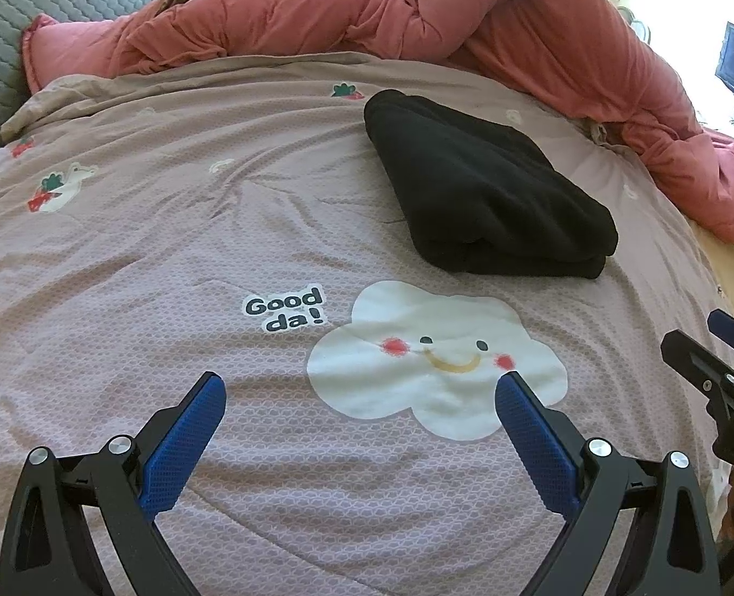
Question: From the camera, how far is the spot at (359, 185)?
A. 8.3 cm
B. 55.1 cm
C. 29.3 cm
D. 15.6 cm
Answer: C. 29.3 cm

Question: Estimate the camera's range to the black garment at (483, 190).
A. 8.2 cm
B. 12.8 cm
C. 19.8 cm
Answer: C. 19.8 cm

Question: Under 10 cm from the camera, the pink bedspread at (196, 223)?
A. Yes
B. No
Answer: B. No

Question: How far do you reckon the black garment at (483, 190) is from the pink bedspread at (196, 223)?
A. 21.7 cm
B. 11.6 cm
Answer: A. 21.7 cm

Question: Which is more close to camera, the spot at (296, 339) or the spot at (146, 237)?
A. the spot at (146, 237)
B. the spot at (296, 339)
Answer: B. the spot at (296, 339)

